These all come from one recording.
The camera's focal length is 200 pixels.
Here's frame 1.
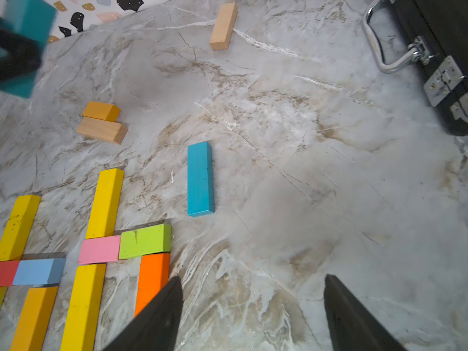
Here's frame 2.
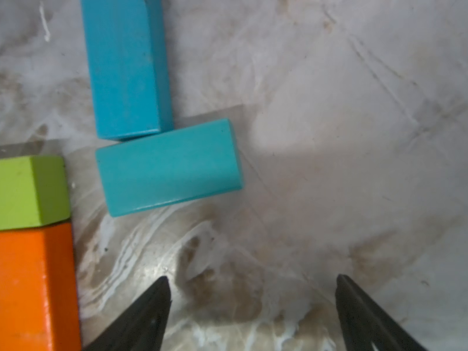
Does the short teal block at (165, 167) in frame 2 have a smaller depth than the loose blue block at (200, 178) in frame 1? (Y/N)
Y
